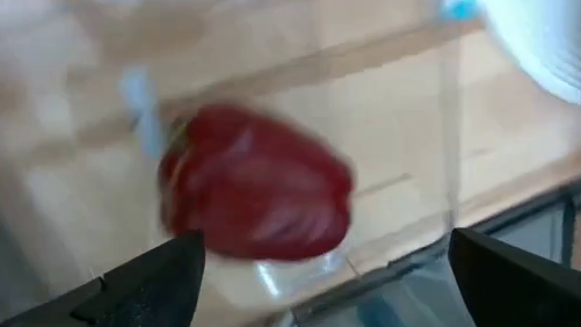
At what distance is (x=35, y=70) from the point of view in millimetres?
158

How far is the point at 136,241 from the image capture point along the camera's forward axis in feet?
0.638

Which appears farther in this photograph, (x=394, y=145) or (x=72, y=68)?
(x=394, y=145)

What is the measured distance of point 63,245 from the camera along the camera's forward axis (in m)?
0.184

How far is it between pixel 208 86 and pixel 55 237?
0.105 meters

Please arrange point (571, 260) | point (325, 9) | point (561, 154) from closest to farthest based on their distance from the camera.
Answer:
point (325, 9), point (561, 154), point (571, 260)

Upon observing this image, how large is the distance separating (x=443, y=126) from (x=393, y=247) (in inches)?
3.30

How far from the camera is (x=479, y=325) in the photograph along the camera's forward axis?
9.1cm

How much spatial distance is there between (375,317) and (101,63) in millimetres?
232

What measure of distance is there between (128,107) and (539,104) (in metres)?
0.248

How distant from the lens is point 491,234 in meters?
0.271

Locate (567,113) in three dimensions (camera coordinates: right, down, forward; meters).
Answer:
(0.189, -0.034, 0.253)

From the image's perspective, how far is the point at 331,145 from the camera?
208 mm

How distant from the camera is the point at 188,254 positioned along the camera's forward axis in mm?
92

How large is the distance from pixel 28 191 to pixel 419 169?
210 mm

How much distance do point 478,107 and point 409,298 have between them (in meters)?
0.141

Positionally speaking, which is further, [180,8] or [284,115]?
[284,115]

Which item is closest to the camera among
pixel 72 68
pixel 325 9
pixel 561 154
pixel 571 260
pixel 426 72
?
pixel 72 68

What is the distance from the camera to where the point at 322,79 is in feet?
0.637

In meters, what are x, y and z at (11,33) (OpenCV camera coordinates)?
(-0.111, -0.052, 0.151)

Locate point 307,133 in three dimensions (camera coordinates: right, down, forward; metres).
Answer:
(0.009, -0.016, 0.201)

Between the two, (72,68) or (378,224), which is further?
(378,224)

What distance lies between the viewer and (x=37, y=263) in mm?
184
